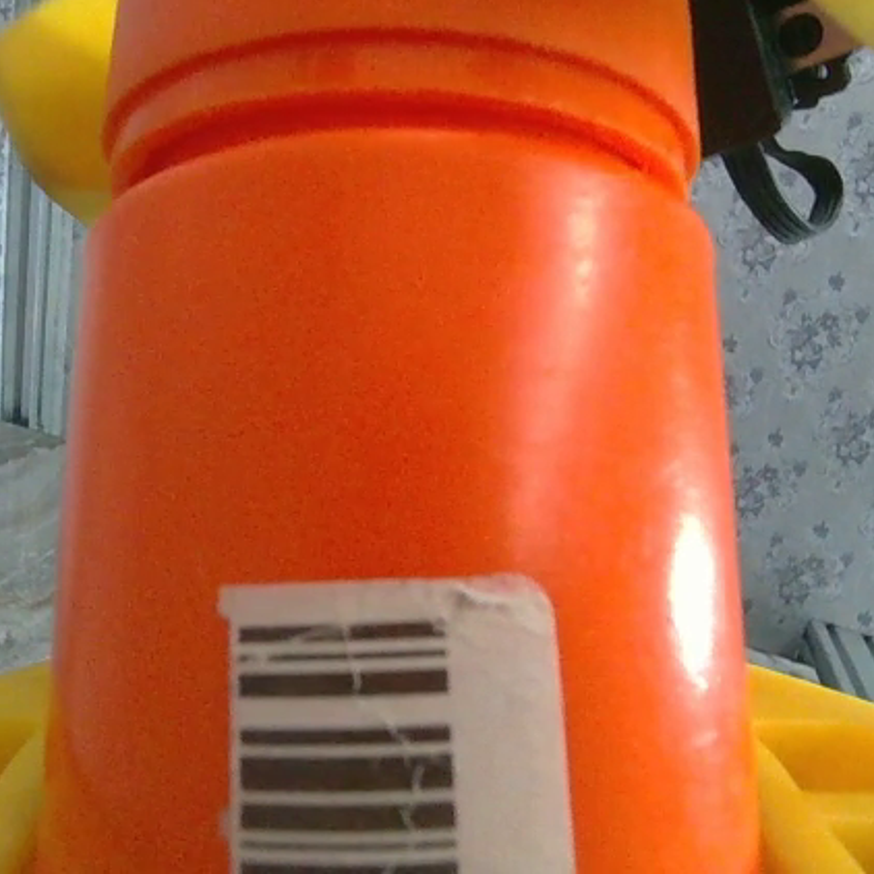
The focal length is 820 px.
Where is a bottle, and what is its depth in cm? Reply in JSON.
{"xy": [398, 400], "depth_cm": 4.9}
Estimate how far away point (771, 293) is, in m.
0.611
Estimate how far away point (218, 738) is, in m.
0.048
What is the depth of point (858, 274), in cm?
59.3
